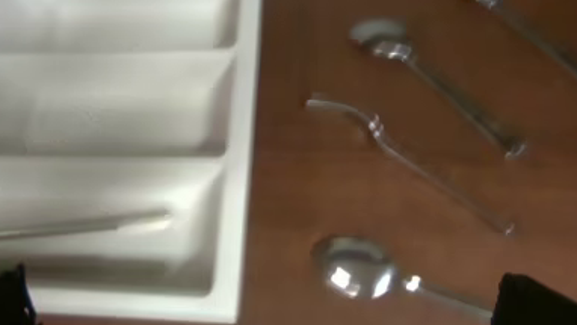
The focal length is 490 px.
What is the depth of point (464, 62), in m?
0.44
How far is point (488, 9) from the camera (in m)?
0.47
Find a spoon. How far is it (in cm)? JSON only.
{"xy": [376, 34], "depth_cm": 46.2}
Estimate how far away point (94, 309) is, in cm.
32.9
